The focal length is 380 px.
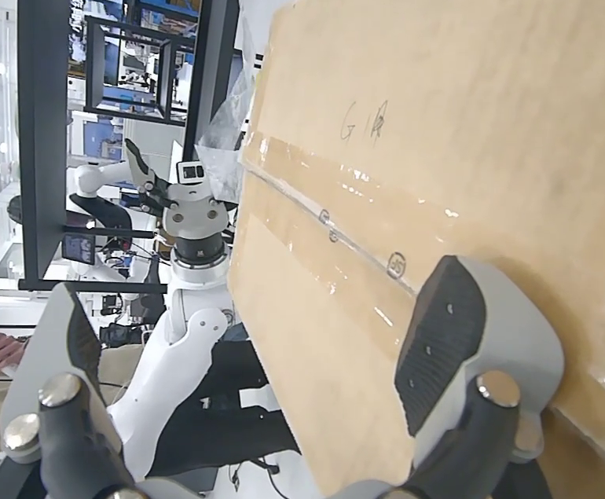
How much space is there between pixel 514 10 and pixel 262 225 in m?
0.206

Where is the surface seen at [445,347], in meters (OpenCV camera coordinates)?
(0.031, 0.023, 0.086)

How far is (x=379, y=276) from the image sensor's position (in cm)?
15.7

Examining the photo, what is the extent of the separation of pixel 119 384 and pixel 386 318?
92.7 cm

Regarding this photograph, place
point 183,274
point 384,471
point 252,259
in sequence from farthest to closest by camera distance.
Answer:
point 183,274 → point 252,259 → point 384,471

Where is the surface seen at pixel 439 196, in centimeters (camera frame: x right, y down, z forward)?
(4.3, -1.6, 12.3)

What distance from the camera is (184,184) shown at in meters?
0.430

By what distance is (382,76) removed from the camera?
15.1cm

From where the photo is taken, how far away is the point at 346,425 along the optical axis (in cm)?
16.8

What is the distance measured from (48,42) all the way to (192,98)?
0.363m

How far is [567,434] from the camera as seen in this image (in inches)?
3.39

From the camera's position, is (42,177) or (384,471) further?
(42,177)

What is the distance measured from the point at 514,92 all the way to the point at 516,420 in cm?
8.0

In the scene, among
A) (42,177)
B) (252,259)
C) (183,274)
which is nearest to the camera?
(252,259)

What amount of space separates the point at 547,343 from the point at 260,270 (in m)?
0.214

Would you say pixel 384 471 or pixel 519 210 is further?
pixel 384 471

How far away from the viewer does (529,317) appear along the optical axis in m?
0.083

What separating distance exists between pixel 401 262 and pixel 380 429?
6.4cm

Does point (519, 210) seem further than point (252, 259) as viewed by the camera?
No

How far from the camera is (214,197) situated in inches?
17.07

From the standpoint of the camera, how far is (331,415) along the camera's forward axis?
181 mm

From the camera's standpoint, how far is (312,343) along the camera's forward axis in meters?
0.203

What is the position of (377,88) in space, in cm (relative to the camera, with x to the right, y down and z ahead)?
(3.0, -6.5, 15.4)
